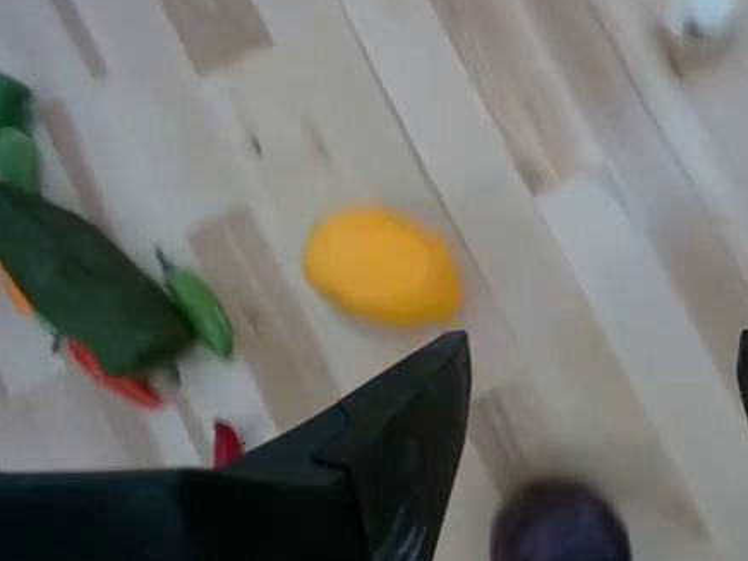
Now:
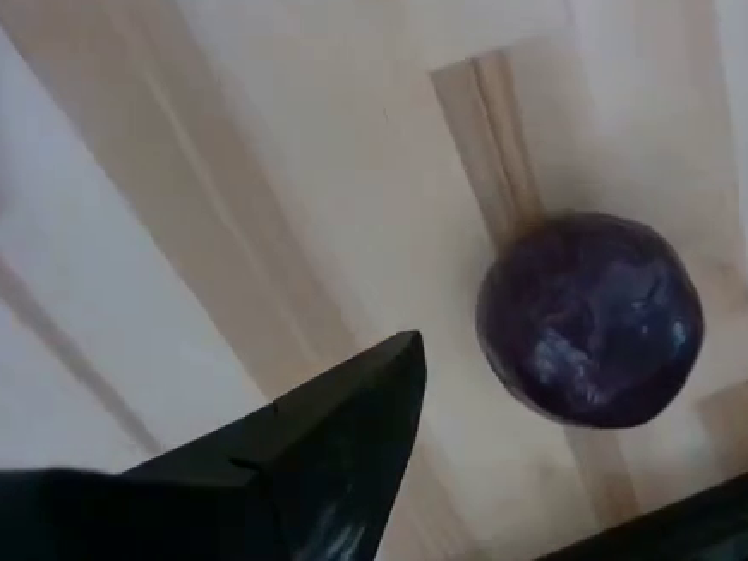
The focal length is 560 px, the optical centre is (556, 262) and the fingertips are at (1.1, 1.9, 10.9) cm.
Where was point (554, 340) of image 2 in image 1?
[531, 547]
